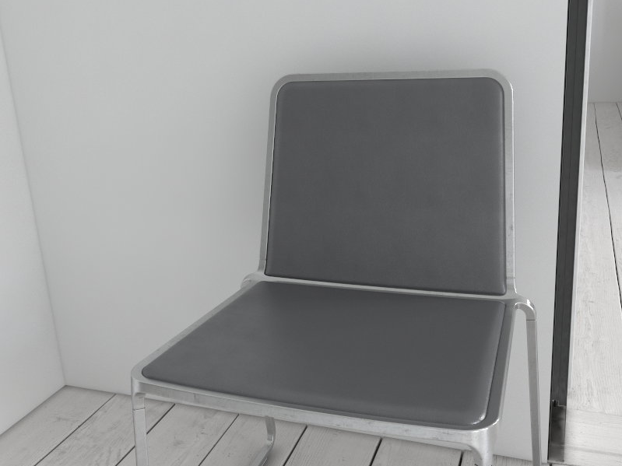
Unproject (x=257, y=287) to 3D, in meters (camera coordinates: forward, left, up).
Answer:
(1.21, 0.09, -0.09)

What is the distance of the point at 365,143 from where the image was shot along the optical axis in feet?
3.85

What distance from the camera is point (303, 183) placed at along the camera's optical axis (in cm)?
122

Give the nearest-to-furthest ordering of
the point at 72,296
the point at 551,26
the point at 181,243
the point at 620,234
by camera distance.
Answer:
the point at 551,26 → the point at 181,243 → the point at 72,296 → the point at 620,234

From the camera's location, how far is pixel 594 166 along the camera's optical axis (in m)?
3.68

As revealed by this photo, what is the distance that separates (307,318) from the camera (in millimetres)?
1068

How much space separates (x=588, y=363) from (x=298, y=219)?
97 cm

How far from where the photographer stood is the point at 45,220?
1.67 metres

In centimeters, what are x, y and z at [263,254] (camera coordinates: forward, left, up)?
(127, 9, -4)

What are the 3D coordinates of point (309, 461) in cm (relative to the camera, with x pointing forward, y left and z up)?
(146, 0, -48)

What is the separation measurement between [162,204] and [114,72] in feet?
0.99

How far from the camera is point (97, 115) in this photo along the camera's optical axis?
1.52 meters

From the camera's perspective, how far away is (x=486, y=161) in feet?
3.63

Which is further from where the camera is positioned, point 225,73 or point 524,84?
point 225,73

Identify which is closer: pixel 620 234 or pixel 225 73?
pixel 225 73

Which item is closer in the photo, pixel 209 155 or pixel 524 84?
pixel 524 84

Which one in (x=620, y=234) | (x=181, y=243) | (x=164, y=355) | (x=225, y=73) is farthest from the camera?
(x=620, y=234)

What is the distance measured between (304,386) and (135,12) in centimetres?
91

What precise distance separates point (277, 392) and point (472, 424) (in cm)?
23

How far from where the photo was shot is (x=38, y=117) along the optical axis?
1.58m

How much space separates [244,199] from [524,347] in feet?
2.09

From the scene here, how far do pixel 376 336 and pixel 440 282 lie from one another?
208 mm

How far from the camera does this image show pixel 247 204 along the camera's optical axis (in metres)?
1.46
